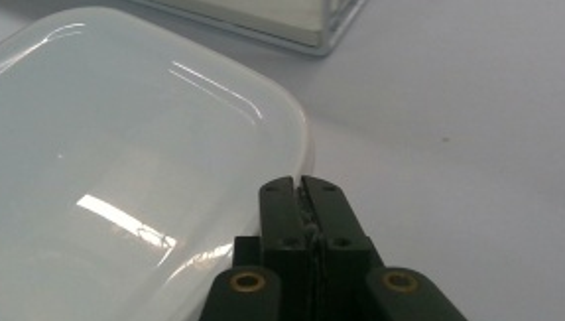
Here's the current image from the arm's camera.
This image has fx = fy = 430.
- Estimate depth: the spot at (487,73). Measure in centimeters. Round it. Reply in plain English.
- It's 22cm away.
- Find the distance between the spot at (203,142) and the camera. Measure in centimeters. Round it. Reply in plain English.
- I'd estimate 20cm.
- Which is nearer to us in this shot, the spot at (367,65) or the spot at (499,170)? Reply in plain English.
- The spot at (499,170) is the nearer one.
